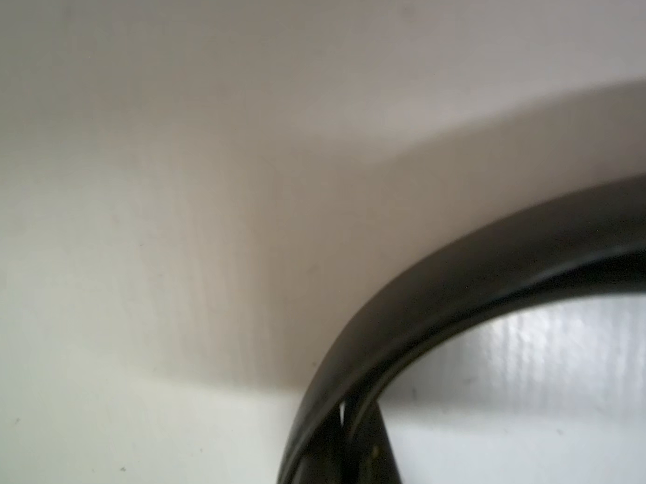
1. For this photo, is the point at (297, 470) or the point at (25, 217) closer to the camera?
point at (297, 470)
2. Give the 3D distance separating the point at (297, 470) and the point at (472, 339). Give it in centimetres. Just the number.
5.7
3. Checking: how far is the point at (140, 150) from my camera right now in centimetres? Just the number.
9.9
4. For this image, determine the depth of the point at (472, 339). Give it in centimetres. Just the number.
8.9
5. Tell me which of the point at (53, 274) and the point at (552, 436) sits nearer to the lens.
point at (552, 436)
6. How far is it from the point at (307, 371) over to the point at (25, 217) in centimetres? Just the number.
10.9
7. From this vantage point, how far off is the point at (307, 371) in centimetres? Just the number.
10.7
